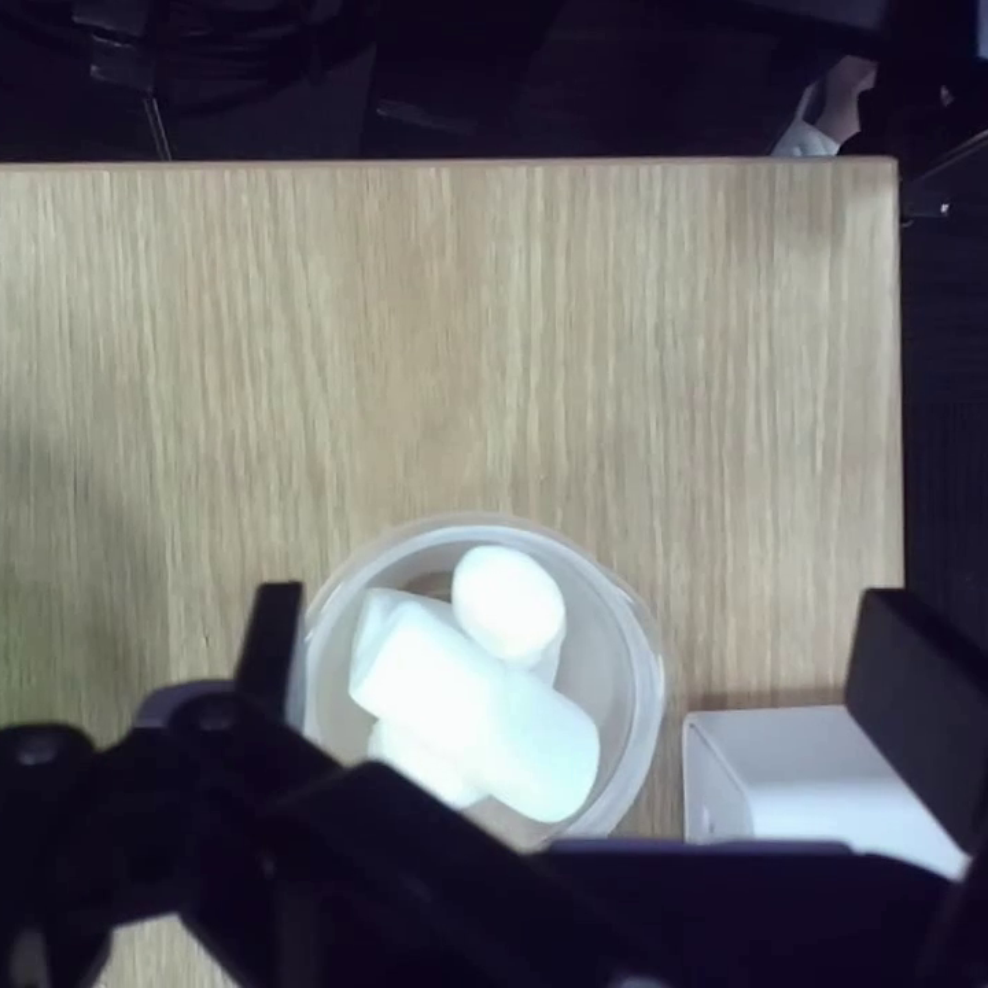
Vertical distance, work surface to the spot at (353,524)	0 centimetres
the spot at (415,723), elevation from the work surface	7 centimetres
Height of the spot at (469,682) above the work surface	7 centimetres
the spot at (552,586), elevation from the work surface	6 centimetres
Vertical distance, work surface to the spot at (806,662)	0 centimetres
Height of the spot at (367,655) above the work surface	7 centimetres
